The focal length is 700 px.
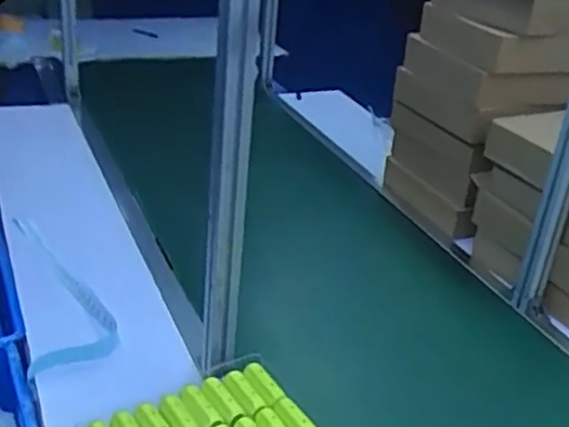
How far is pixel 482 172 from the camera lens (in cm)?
157.4

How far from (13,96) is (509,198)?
176.2cm

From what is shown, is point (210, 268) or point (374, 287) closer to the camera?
point (210, 268)

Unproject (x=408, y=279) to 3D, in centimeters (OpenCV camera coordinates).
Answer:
(32.1, 17.1, 181.5)

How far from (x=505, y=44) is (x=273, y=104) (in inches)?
46.30

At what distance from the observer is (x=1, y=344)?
3.940 ft

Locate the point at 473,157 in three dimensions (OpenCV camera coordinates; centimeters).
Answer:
(43.5, -12.9, 160.6)

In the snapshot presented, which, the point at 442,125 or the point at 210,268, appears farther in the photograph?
the point at 442,125

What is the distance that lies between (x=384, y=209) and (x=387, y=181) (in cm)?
8.3

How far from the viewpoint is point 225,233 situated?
47.23 inches

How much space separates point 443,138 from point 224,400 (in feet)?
3.183

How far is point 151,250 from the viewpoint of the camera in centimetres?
149.4

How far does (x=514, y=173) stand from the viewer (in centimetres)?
146.4

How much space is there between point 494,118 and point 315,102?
1.176 metres

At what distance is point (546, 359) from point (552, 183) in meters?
0.335

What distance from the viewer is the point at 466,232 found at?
1654 millimetres

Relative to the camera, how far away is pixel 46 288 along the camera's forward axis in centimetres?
136.4

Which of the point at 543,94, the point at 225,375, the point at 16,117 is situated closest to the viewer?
the point at 225,375

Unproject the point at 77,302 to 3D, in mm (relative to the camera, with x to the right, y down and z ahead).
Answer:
(-381, 165, 1315)

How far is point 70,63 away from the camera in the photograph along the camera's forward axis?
2.242 metres

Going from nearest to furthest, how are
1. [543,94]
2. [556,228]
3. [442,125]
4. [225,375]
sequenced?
[225,375] → [556,228] → [543,94] → [442,125]

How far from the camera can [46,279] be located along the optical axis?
1.380m

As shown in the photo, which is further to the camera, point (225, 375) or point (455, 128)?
point (455, 128)
